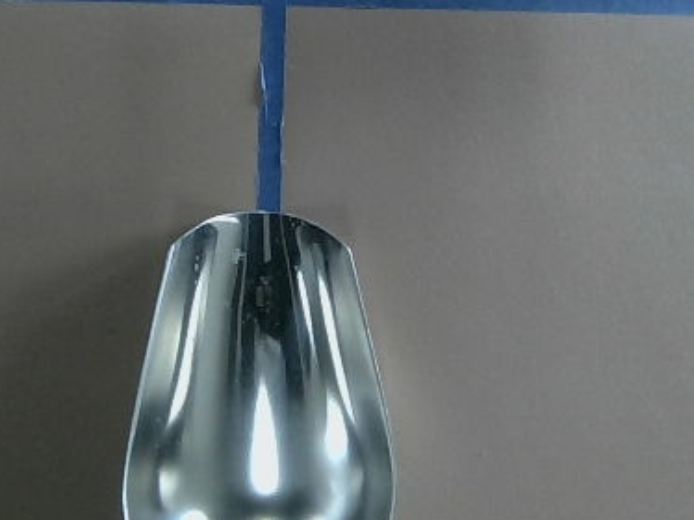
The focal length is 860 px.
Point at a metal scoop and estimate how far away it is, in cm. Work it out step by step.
Location: (258, 461)
Edges: (136, 408), (385, 408)
Apparent span = 385 − 136 = 249 px
True span ≈ 9.2 cm
Distance = focal length × true span ÷ apparent span = 860 × 9.2 ÷ 249 = 31.8 cm
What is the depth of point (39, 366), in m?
0.34
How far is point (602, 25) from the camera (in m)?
0.35
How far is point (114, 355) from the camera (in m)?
0.34
